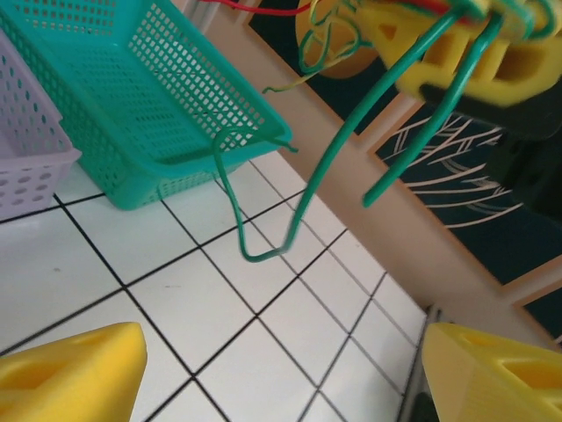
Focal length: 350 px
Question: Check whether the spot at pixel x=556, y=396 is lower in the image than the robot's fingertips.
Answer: yes

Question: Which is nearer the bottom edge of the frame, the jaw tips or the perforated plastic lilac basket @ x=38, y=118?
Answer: the jaw tips

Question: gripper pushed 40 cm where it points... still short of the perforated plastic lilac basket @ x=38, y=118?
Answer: no

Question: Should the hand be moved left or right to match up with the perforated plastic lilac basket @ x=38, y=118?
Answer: left

